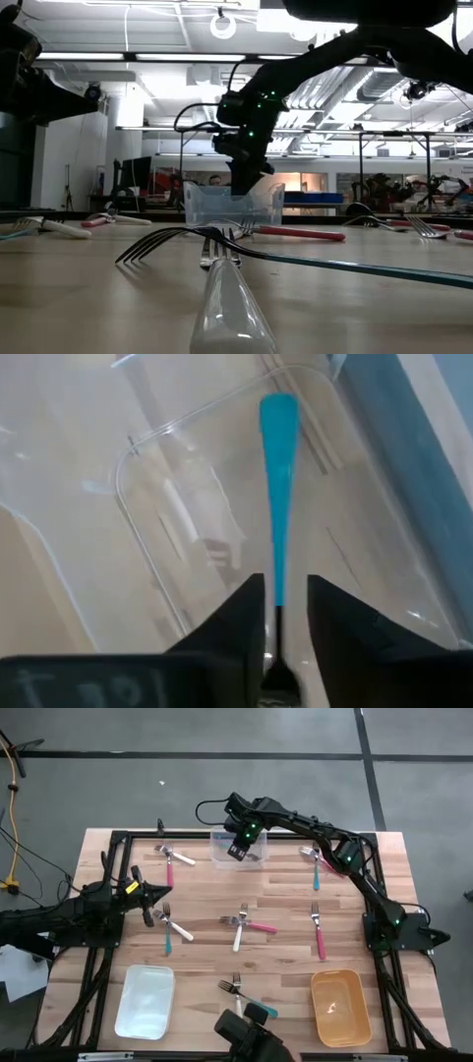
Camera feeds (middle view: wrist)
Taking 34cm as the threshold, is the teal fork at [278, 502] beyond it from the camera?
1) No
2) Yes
1
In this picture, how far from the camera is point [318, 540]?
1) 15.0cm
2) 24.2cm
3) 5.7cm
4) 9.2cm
1
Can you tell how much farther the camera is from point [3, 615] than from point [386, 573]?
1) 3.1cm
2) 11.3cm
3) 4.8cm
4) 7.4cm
1
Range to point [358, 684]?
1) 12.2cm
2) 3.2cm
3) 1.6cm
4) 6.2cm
4
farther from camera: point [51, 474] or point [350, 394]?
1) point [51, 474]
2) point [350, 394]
1
